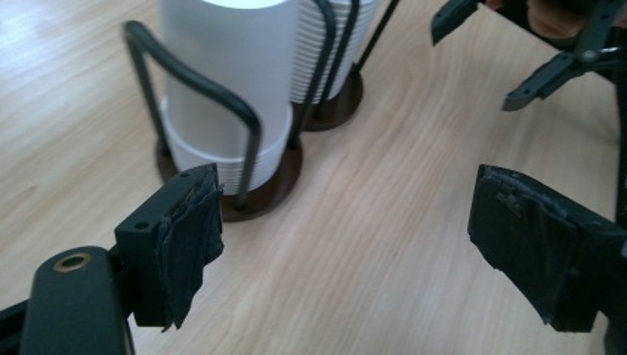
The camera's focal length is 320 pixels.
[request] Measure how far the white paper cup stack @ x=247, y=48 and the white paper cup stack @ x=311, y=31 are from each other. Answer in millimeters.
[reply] Roughly 101mm
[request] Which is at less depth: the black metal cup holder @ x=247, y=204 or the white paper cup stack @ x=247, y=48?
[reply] The white paper cup stack
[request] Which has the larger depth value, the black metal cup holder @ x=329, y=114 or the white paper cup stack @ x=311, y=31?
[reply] The black metal cup holder
